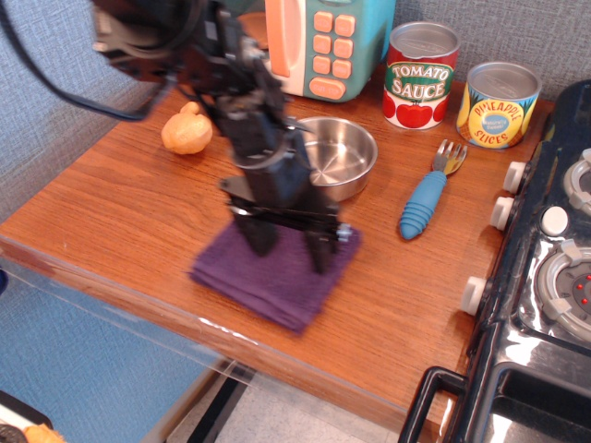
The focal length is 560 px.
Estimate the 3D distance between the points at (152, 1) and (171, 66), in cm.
5.2
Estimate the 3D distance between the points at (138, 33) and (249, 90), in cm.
8.1
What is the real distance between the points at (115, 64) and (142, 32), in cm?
3.5
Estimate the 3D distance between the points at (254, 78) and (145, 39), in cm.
8.5
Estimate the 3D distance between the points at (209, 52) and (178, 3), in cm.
3.7
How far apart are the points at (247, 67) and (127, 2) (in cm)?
9.5
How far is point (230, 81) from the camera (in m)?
0.298
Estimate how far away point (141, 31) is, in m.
0.243
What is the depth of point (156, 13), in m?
0.231
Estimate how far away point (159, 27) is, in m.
0.238
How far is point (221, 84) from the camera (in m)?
0.301
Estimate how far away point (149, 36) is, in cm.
24.2
